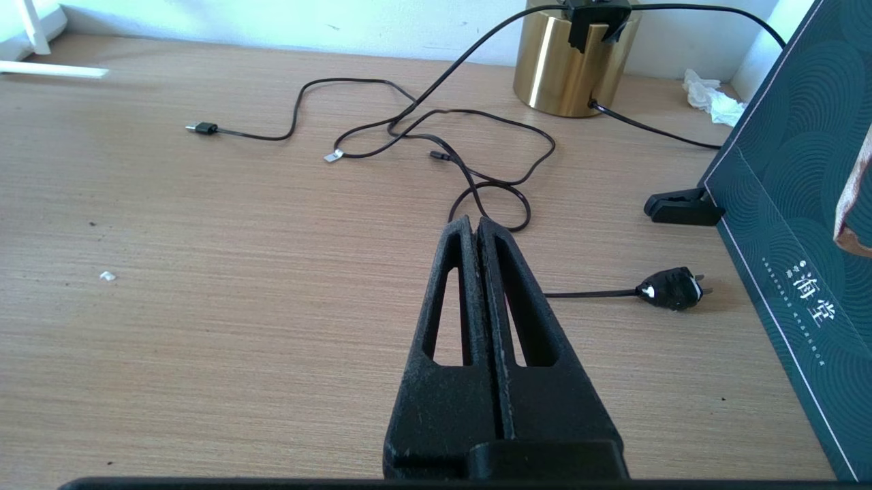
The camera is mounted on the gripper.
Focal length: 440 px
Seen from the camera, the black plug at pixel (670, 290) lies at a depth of 31.9cm.
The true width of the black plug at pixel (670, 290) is 4.1cm.
